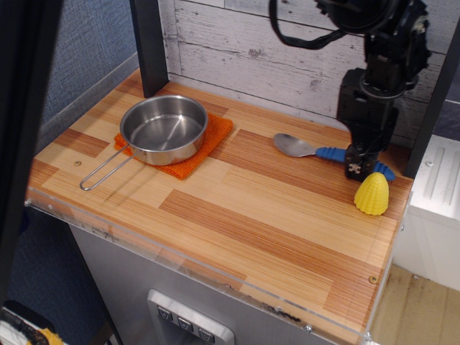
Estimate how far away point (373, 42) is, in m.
0.387
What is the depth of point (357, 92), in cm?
40.5
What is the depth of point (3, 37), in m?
0.127
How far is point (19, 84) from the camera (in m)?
0.137
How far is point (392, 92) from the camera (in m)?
0.388
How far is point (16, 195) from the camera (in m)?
0.155
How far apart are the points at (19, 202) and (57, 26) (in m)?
0.064
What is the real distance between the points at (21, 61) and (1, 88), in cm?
1.0
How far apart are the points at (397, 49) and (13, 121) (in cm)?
32.8
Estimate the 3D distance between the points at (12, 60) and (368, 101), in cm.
33.7
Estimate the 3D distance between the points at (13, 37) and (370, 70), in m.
0.324
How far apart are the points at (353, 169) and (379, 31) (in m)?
0.151
